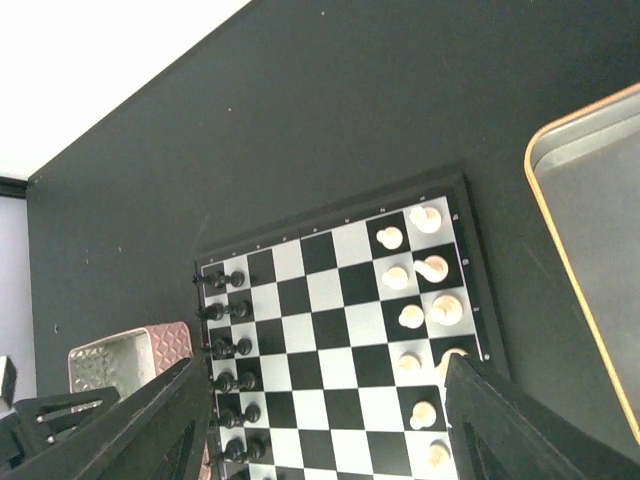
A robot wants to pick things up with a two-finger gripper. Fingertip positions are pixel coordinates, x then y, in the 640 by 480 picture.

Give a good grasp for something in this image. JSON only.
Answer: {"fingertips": [[435, 292], [436, 241]]}

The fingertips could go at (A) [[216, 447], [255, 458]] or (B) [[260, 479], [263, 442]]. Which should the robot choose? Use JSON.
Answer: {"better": "A", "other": "slips"}

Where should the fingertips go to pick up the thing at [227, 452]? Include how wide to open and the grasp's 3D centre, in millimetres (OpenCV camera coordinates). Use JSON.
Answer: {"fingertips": [[217, 440], [252, 474]], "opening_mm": 49, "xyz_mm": [-75, 199, 357]}

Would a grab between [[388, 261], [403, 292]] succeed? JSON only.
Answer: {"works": true}

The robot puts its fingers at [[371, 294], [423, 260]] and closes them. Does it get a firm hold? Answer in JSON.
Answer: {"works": false, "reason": "blocked"}

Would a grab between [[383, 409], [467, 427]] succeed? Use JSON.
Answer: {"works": true}

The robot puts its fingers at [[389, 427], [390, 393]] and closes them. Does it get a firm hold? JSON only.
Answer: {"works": false, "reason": "misses"}

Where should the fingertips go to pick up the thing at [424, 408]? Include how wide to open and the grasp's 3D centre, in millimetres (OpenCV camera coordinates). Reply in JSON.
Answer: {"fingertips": [[405, 394], [443, 436]], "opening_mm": 35, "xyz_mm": [74, 120, 267]}

